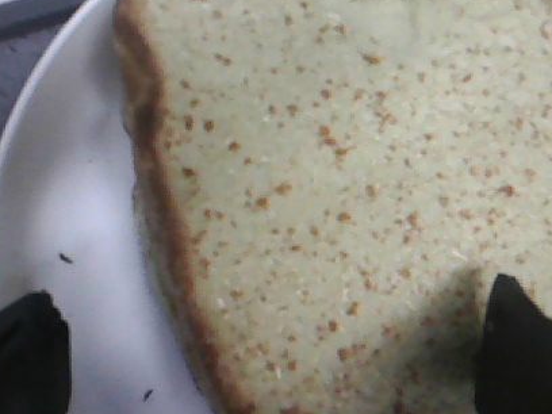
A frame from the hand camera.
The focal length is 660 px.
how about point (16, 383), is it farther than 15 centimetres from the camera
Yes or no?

No

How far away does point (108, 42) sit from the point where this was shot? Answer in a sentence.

It's 14.0 centimetres away.

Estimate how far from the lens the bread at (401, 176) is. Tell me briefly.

13.0 centimetres from the camera.

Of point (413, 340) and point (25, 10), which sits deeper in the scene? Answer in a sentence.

Point (25, 10) is deeper.

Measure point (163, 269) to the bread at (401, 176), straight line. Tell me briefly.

About 5.0 centimetres, straight-line.

